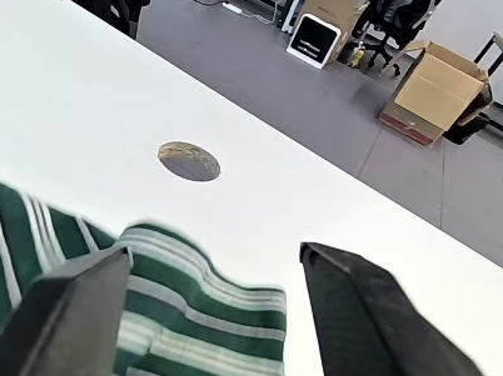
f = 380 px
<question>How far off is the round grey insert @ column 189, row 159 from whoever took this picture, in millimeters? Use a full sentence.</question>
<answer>The depth of the round grey insert @ column 189, row 159 is 302 millimeters.</answer>
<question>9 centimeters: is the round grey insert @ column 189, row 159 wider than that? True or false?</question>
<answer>False</answer>
